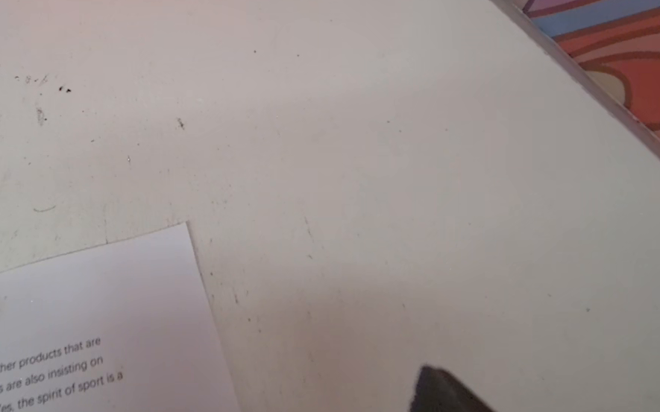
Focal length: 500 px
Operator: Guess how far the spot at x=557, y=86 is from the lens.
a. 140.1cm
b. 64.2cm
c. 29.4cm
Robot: c
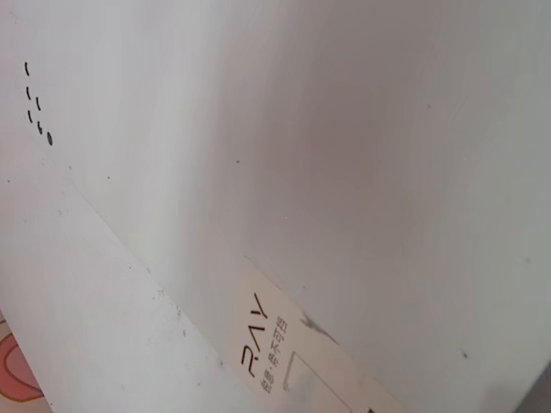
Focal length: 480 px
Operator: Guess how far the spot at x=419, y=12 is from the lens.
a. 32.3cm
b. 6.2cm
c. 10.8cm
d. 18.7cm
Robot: c
